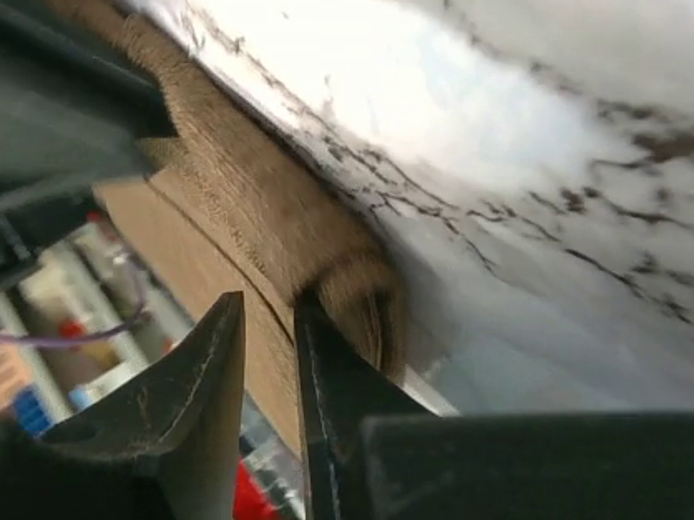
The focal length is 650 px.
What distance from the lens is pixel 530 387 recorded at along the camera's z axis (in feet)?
0.32

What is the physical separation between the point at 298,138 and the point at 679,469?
85 mm

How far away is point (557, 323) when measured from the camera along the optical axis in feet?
0.27

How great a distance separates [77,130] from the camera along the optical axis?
124 mm

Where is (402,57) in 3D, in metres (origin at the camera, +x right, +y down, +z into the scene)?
(0.006, -0.022, 0.071)

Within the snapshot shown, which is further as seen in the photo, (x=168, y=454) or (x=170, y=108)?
(x=170, y=108)

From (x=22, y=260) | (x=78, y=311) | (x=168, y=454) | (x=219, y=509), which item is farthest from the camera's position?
(x=78, y=311)

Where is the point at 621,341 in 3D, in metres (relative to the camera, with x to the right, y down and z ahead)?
(0.029, 0.009, 0.072)

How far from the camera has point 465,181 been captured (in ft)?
0.25

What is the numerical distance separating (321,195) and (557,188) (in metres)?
0.06

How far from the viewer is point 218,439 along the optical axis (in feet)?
0.35

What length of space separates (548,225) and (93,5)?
0.407 ft

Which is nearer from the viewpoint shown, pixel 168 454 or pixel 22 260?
pixel 168 454

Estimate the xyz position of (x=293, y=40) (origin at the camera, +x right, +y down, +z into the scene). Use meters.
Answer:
(-0.007, -0.030, 0.088)

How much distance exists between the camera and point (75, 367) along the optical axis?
8.315 ft

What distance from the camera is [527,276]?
0.08 metres

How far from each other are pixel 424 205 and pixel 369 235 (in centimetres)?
2.4

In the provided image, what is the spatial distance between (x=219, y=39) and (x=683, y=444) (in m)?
0.10

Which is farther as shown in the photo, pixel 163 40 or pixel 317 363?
pixel 163 40

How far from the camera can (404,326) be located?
12.1 centimetres

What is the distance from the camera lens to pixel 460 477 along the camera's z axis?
0.03 m

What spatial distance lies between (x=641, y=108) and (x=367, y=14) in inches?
1.27

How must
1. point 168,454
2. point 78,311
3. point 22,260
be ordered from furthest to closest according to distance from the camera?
point 78,311, point 22,260, point 168,454
